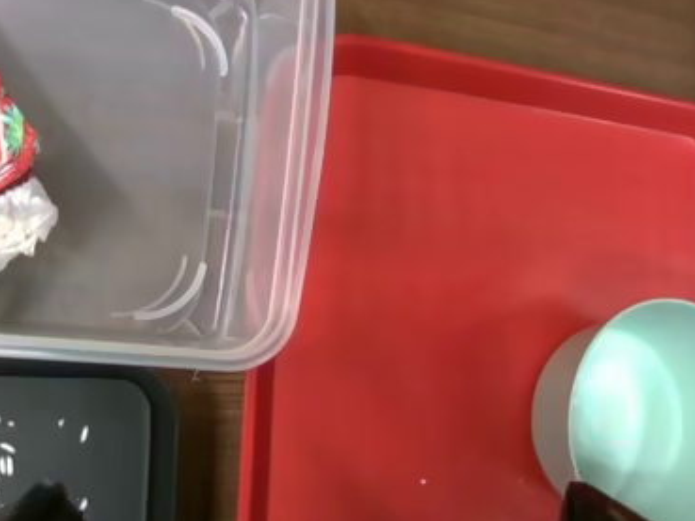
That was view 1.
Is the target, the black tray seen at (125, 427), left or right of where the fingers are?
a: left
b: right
a: left
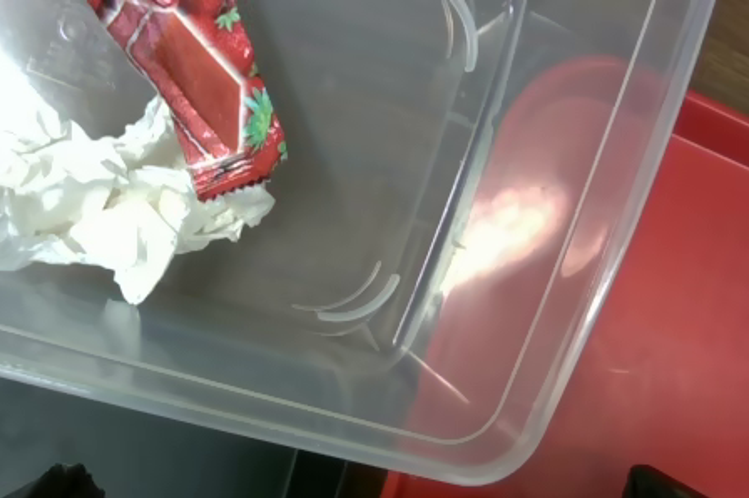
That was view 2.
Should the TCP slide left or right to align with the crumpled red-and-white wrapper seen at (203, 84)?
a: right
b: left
b: left
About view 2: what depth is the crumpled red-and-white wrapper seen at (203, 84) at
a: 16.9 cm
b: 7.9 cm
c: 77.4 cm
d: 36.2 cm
a: 16.9 cm
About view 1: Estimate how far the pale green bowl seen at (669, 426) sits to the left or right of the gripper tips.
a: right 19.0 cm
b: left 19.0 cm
a: right 19.0 cm
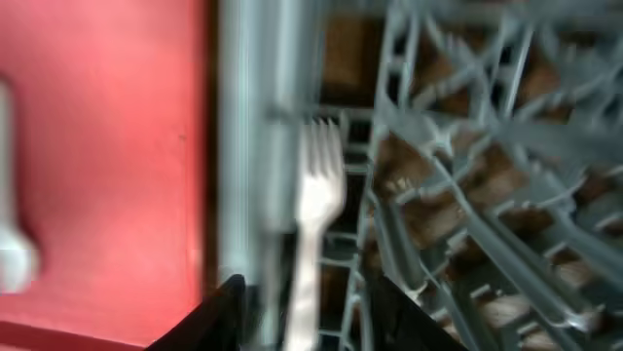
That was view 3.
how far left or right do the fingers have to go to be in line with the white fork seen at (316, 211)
Right 0.4 cm.
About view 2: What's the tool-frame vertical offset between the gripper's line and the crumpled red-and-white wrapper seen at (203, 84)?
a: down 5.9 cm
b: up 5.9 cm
b: up 5.9 cm
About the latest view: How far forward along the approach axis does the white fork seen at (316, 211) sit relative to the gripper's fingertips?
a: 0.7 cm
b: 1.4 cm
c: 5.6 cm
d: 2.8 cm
c: 5.6 cm
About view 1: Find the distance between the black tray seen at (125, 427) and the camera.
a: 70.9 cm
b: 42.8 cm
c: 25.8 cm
c: 25.8 cm
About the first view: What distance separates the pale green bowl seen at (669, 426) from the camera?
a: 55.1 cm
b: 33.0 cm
b: 33.0 cm
